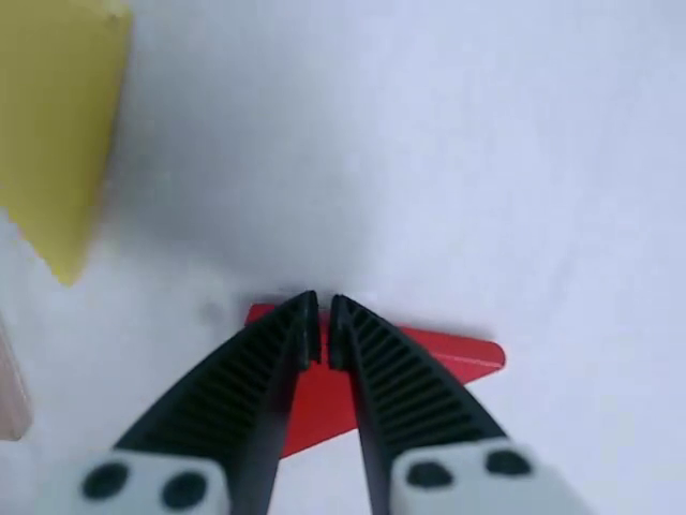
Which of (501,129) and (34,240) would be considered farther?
(34,240)

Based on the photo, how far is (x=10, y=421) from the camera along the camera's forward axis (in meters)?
0.168

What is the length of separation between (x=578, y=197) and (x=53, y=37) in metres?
0.125

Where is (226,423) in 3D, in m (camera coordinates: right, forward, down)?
(-0.024, 0.090, 0.031)

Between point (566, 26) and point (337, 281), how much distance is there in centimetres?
7.9

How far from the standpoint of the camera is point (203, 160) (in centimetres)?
11.9

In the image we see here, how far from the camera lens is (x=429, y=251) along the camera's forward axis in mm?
125

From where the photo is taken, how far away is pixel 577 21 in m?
0.100

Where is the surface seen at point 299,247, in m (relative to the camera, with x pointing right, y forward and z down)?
(-0.014, 0.128, -0.003)

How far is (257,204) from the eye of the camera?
12.3 cm

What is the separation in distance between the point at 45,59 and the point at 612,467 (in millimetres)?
197

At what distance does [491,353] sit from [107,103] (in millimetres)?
115

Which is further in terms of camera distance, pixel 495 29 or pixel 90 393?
pixel 90 393

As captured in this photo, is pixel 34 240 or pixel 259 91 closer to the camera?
pixel 259 91

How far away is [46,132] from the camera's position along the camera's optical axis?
0.380 ft

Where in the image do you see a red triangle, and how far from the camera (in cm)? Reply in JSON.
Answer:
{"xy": [460, 362], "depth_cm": 13.3}

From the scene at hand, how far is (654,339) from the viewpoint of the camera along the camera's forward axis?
13.3cm

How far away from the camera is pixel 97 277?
0.140 m
